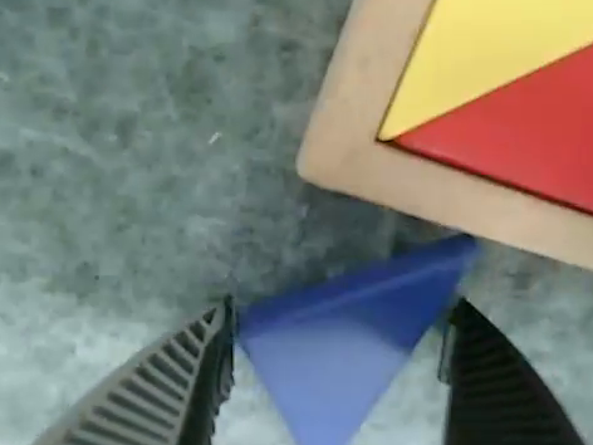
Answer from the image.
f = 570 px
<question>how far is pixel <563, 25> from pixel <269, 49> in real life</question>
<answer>about 5.2 cm</answer>
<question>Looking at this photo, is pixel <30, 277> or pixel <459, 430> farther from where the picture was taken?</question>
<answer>pixel <30, 277></answer>
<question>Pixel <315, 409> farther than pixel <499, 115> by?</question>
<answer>about 3.2 cm</answer>
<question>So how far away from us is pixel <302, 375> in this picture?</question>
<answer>about 12.9 cm</answer>
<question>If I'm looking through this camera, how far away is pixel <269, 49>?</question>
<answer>about 10.8 cm</answer>
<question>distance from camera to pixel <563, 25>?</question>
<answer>about 9.8 cm</answer>
